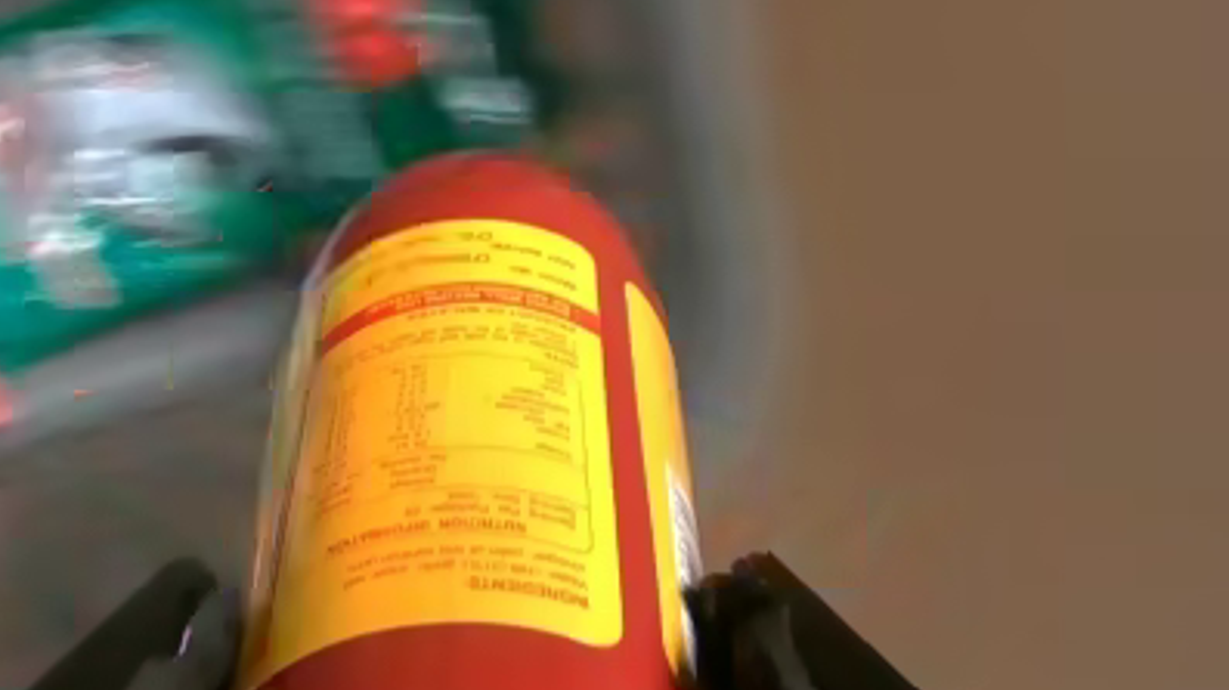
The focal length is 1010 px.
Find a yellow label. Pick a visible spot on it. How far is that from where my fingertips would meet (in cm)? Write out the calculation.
Where the fingertips would meet: at (465, 611), depth ≈ 9.5 cm
Yellow label: at (441, 496), depth ≈ 7.9 cm
Forward = object depth − fingertip depth = 7.9 − 9.5 = -1.6 cm
Right of the fingertips ≈ -0.2 cm
Down from the fingertips ≈ -1.5 cm
Total distance = √(forward² + right² + down²) = √((-1.6)² + (-0.2)² + (-1.5)²) = 2.2 cm
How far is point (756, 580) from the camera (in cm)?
8.1
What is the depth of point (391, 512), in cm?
7.9
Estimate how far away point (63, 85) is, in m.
0.410
